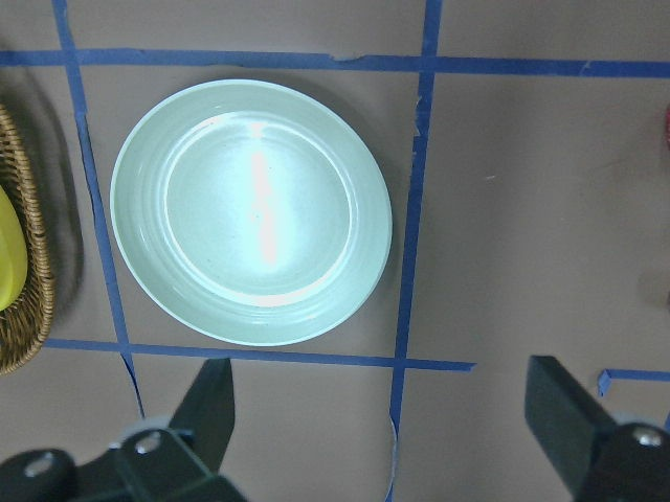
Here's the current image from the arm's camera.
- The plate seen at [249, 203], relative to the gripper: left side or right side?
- Going by the photo, left.
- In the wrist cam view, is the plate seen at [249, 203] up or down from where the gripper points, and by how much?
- Move 31 millimeters up.
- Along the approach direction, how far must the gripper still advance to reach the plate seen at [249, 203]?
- Roughly 204 millimeters.
